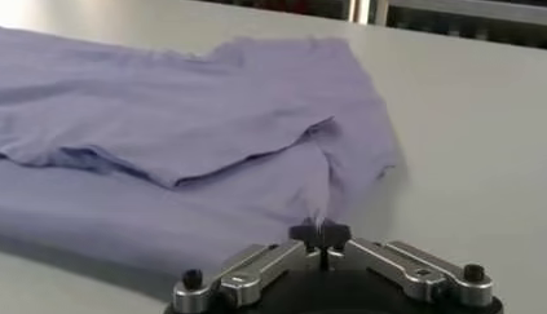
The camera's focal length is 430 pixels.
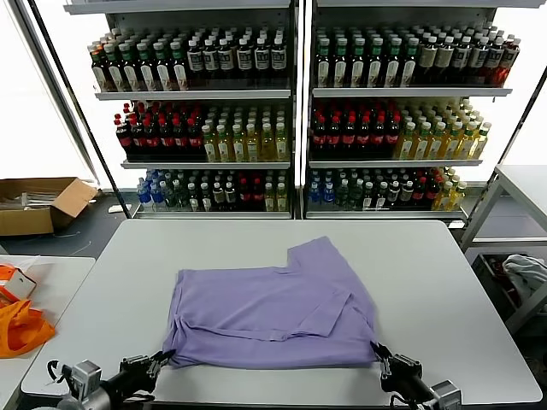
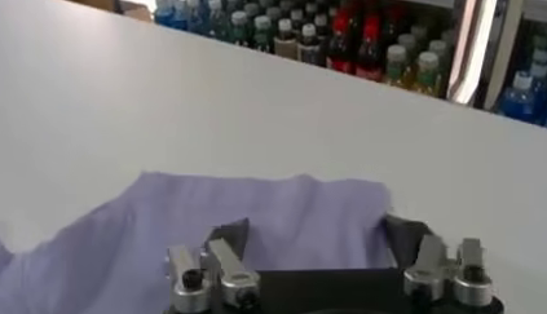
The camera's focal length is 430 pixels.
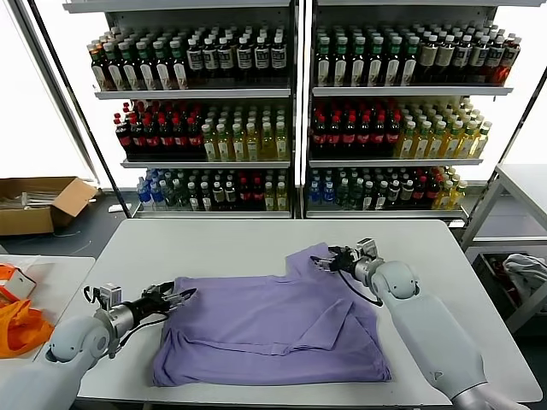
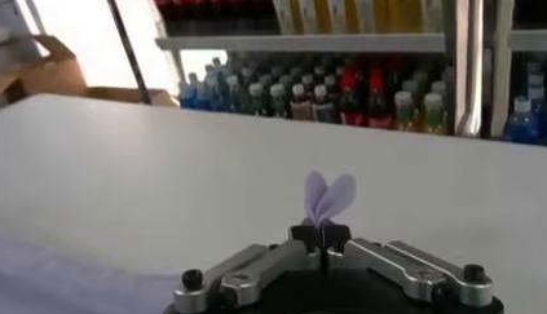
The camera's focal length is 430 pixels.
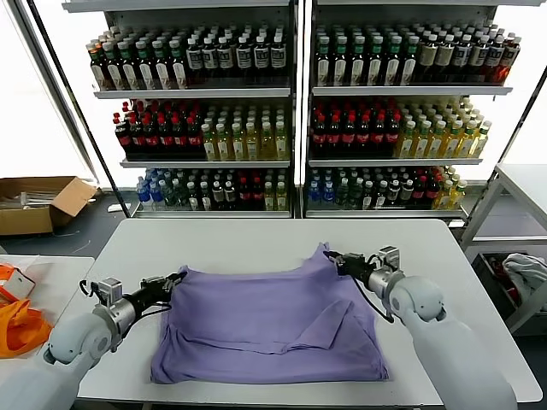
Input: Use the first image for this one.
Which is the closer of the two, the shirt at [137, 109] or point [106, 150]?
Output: Should be point [106, 150].
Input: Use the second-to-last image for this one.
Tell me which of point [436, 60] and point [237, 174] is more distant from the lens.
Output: Looks like point [436, 60].
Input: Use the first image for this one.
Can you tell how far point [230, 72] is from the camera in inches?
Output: 18.2 inches or so.
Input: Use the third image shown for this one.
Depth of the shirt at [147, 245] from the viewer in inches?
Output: Looks like 8.9 inches.
